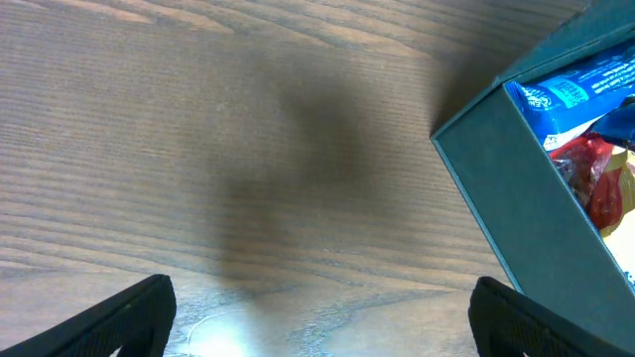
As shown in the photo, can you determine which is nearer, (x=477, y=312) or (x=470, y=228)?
(x=477, y=312)

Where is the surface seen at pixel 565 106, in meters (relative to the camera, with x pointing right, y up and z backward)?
(0.145, 0.043, -0.189)

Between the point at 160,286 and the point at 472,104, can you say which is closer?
the point at 160,286

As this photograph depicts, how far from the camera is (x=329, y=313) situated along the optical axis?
20.8 centimetres

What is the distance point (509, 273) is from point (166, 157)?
25.2cm

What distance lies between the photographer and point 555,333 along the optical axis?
0.062 m

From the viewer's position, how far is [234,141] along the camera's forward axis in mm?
226

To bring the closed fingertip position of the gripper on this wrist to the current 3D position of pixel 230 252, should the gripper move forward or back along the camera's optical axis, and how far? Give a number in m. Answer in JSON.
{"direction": "forward", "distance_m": 0.113}

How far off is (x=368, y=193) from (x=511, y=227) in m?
0.094

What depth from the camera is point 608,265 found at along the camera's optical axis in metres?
0.152

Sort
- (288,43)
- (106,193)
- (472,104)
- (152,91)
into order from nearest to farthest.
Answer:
(472,104)
(106,193)
(152,91)
(288,43)

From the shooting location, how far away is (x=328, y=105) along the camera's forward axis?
0.242 meters

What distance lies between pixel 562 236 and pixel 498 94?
0.272 feet

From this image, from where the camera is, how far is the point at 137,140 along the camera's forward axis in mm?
218

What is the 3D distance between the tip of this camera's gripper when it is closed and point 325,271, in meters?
0.121

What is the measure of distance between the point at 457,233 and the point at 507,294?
0.161 meters

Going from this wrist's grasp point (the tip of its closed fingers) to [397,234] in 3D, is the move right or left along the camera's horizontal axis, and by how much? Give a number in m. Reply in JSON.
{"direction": "right", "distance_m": 0.055}

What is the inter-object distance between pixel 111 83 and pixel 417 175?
0.228 metres

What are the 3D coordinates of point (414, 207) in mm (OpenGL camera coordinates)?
(68, -21, -231)

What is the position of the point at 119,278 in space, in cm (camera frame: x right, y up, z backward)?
(-12.4, -6.1, -19.7)

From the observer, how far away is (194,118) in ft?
0.744

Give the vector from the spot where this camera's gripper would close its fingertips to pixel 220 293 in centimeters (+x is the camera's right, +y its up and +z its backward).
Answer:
(-6.2, -3.8, -10.7)

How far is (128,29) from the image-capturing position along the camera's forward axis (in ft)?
0.778

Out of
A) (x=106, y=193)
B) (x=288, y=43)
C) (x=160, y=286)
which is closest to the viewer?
(x=160, y=286)

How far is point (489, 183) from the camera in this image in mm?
207

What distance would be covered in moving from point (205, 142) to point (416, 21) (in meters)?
0.199
